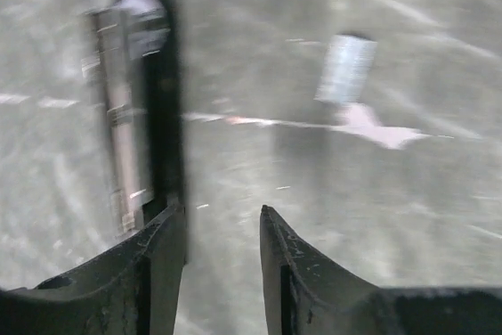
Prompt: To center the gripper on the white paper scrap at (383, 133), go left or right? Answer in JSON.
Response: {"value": "right"}

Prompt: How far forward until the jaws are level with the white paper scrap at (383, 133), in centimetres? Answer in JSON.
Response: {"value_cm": 3.4}

